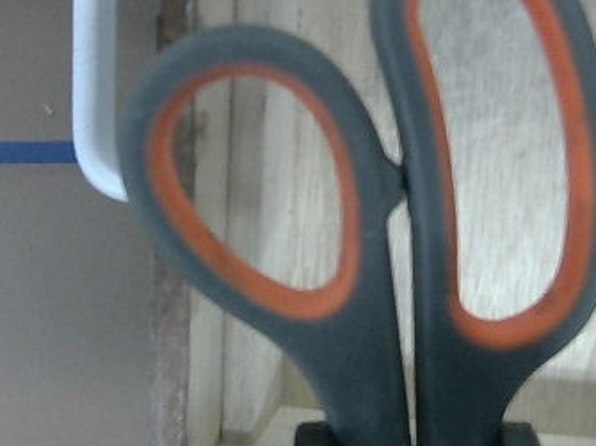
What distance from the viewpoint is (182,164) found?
0.553 ft

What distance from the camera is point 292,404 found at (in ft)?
1.042

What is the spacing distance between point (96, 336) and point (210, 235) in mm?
268

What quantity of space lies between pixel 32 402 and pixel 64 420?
0.68 inches

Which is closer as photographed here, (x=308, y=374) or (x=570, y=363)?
(x=308, y=374)

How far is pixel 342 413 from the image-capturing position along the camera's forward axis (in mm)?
145

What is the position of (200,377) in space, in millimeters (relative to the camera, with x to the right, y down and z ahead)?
(-29, 46, 249)

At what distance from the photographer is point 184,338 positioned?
0.238m

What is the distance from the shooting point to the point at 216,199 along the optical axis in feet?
0.834

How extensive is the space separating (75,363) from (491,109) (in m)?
0.228

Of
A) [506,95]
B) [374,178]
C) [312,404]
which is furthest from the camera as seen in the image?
[312,404]

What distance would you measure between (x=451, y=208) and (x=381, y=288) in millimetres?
18

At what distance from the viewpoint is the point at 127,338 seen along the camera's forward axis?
0.394 m

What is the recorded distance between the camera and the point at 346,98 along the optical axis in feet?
0.452

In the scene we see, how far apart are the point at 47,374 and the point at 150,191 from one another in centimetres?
28.8

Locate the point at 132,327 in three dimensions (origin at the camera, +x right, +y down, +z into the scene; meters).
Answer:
(-0.077, 0.049, 0.393)

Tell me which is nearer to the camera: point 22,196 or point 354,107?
point 354,107

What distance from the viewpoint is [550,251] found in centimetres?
30.3

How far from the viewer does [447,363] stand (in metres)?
0.141

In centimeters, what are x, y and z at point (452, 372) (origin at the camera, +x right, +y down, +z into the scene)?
(2.7, 2.6, 14.1)

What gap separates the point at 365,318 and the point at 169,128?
46mm

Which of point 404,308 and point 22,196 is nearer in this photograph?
point 404,308

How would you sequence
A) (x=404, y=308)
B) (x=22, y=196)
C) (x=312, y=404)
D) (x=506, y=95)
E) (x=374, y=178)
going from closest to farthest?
(x=374, y=178) < (x=404, y=308) < (x=506, y=95) < (x=312, y=404) < (x=22, y=196)
